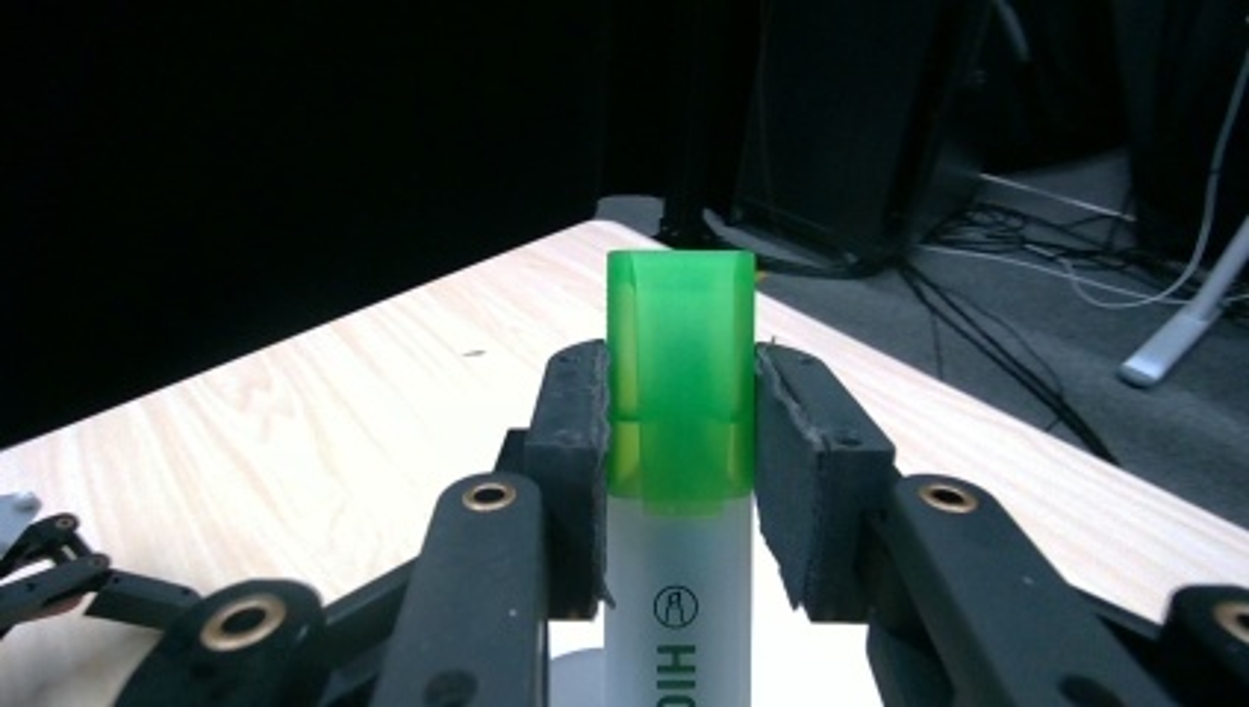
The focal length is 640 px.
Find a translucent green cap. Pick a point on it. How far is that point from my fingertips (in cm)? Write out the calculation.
Where the fingertips would meet: at (674, 390), depth ≈ 11.2 cm
Translucent green cap: at (678, 290), depth ≈ 9.3 cm
Ahead = object depth − fingertip depth = 9.3 − 11.2 = -1.9 cm
Right of the fingertips ≈ -0.1 cm
Down from the fingertips ≈ -1.6 cm
Total distance = √(ahead² + right² + down²) = √((-1.9)² + (-0.1)² + (-1.6)²) = 2.5 cm
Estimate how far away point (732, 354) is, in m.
0.094
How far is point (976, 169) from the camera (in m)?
1.974
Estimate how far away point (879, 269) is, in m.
1.781
